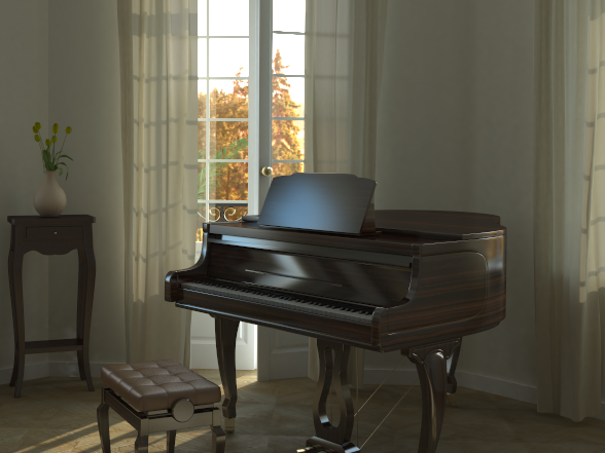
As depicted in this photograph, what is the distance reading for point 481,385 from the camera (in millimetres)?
6040

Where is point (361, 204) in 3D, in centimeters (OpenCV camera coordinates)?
(27, -10, 424)

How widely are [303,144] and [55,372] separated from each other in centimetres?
230

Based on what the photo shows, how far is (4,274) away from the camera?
19.5 feet

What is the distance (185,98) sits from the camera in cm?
596

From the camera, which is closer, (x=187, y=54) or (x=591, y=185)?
(x=591, y=185)

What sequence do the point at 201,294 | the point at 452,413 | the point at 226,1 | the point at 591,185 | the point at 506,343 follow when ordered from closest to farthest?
the point at 201,294
the point at 591,185
the point at 452,413
the point at 506,343
the point at 226,1

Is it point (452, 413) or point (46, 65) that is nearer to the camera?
point (452, 413)

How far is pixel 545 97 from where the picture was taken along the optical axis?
539 cm

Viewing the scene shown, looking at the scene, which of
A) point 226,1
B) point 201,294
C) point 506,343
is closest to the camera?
point 201,294

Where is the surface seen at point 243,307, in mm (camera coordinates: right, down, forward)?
(-285, 388, 4392)

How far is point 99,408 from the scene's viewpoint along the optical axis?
164 inches

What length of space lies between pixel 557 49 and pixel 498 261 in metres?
1.68

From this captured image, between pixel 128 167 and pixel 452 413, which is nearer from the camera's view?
pixel 452 413

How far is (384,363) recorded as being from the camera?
6172mm

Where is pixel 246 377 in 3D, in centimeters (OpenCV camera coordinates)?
(-39, 103, 629)

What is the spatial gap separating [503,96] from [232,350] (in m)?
2.37

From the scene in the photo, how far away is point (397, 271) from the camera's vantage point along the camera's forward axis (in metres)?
3.97

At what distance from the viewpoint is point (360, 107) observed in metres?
5.87

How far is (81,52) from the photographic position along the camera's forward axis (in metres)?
6.05

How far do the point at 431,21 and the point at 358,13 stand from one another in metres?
0.52

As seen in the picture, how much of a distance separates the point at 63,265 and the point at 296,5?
2.38 metres

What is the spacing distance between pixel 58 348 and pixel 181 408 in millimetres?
2309
